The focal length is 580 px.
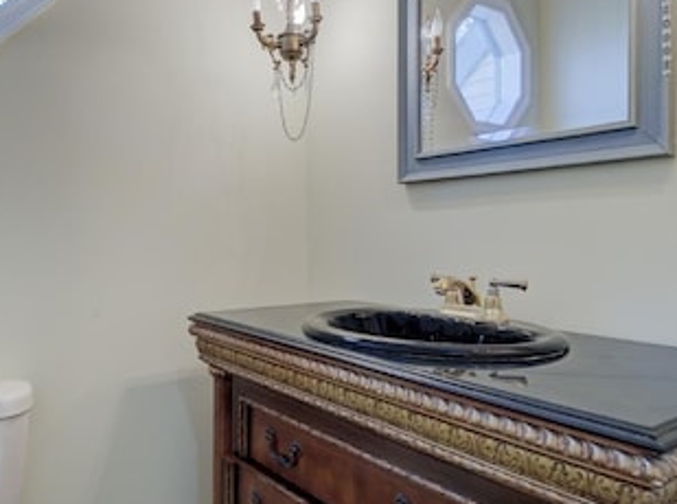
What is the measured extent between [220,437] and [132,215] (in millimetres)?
745

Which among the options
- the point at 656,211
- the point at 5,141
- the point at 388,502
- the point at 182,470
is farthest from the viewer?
the point at 182,470

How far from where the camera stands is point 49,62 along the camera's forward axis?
163cm

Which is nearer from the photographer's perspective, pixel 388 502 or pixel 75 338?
pixel 388 502

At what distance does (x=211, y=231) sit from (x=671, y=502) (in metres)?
1.54

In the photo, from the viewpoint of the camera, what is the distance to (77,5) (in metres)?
1.68

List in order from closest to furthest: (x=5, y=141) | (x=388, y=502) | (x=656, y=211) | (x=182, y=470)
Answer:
(x=388, y=502) < (x=656, y=211) < (x=5, y=141) < (x=182, y=470)

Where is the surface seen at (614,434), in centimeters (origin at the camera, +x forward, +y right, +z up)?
(70, 32, -22)

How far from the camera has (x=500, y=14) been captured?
156 centimetres

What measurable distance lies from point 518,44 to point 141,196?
1.16 m

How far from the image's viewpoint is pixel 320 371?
3.63 feet

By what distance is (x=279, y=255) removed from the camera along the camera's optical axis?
6.94ft

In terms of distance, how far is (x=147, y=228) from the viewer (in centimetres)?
181

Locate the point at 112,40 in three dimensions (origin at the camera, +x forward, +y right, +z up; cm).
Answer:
(175, -69, 64)

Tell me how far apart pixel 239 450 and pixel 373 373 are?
2.02 ft

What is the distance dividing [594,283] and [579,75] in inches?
18.5

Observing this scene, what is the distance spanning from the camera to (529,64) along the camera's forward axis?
4.87 feet

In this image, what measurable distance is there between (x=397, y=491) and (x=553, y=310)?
25.4 inches

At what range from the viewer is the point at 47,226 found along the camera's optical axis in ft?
5.32

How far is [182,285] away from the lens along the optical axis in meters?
1.88

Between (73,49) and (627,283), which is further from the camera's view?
(73,49)

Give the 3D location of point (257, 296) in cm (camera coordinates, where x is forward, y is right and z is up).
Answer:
(206, -30, -17)

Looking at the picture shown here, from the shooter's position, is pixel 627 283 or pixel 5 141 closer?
pixel 627 283
